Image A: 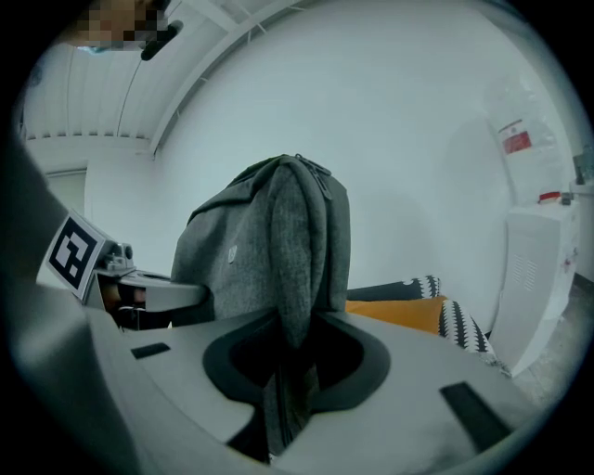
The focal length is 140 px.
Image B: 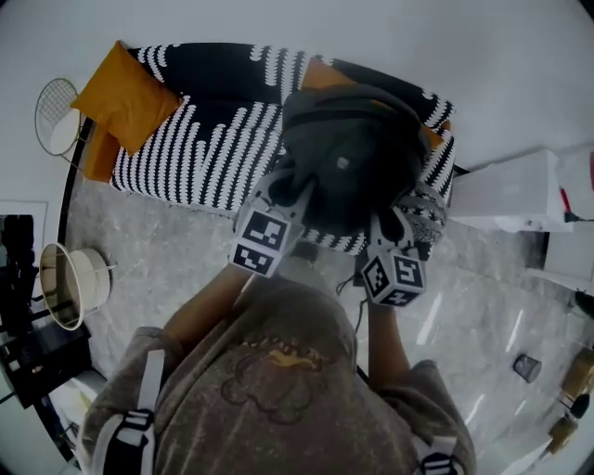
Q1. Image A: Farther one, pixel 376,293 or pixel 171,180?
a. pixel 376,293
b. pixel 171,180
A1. b

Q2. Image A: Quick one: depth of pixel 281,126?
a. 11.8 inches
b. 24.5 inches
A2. b

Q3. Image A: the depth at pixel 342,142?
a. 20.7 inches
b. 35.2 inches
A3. a

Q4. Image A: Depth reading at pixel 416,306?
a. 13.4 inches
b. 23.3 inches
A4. a

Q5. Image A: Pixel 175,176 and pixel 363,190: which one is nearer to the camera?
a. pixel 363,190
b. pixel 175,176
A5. a

